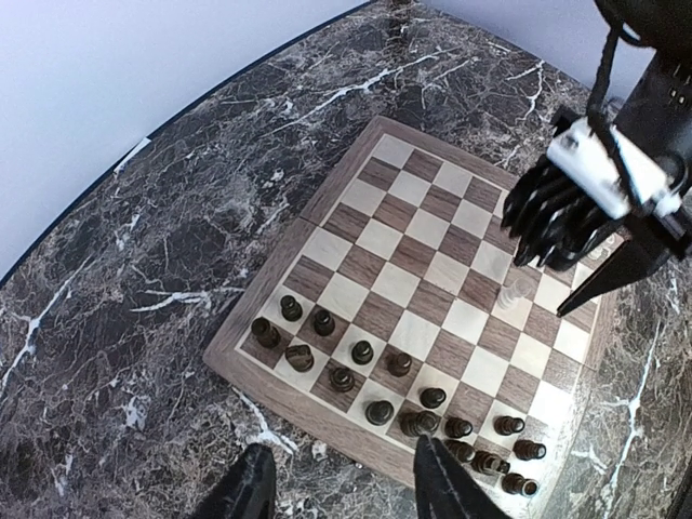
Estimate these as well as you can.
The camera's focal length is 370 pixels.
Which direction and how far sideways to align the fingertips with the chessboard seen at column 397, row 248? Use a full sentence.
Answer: The side-to-side move that centers the gripper on the chessboard seen at column 397, row 248 is 4.5 cm to the right.
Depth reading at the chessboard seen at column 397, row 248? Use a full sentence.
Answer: The chessboard seen at column 397, row 248 lies at roughly 29.8 cm from the camera.
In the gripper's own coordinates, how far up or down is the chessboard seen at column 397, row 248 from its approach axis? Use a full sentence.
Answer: The TCP, moving up or down in the gripper's frame to center on the chessboard seen at column 397, row 248, needs to go 2.4 cm down.
